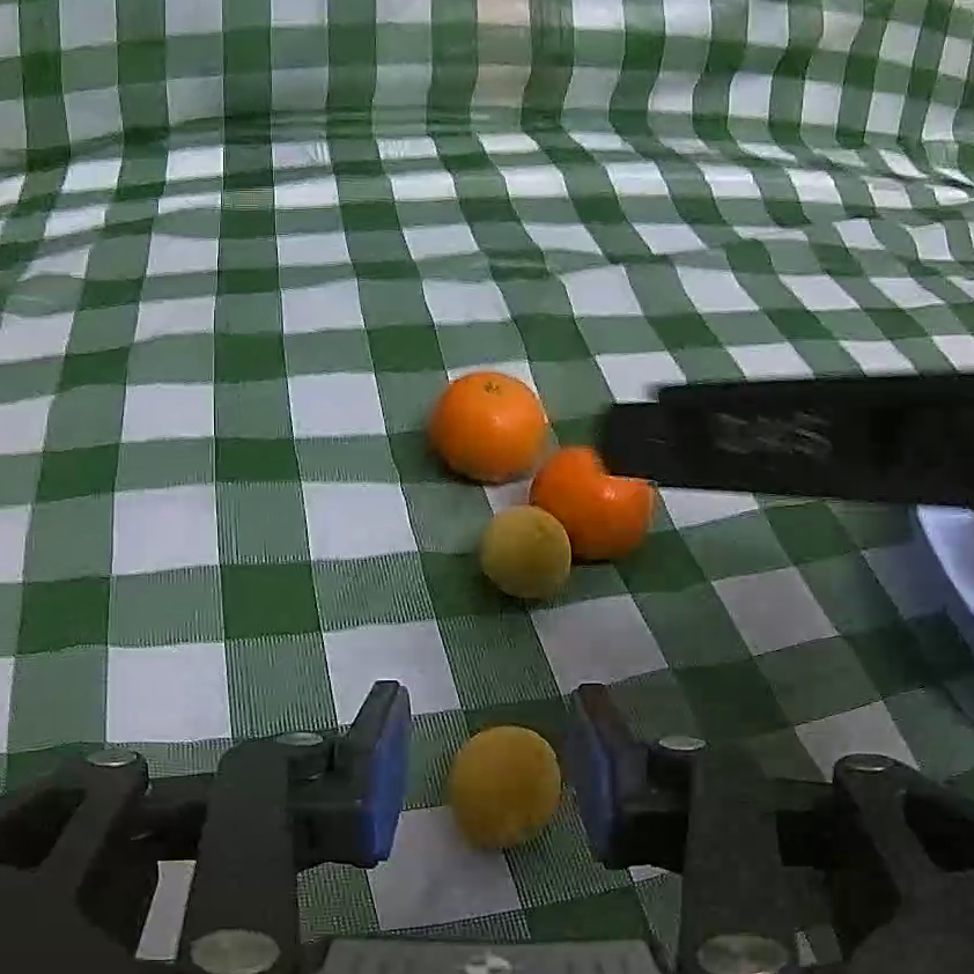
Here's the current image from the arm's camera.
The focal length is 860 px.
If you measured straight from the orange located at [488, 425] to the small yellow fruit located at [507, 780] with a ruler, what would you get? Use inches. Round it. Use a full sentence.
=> The small yellow fruit located at [507, 780] lies at a distance from the orange located at [488, 425] of about 5 in.
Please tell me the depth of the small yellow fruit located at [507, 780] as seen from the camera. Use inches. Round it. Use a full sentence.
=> The depth of the small yellow fruit located at [507, 780] is 7 in.
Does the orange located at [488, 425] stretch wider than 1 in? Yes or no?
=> yes
